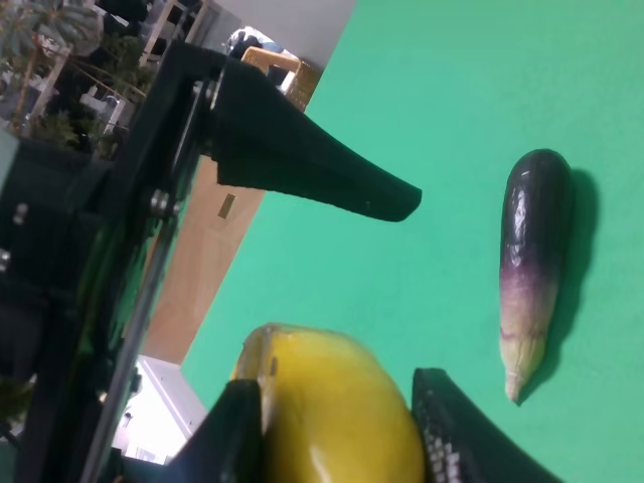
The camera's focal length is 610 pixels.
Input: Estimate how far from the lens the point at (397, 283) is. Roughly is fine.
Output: Close to 52cm.
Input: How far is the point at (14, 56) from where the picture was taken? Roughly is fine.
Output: About 311cm from the camera.
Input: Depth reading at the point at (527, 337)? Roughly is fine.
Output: Looks like 38cm.
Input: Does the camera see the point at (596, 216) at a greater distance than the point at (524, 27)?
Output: no
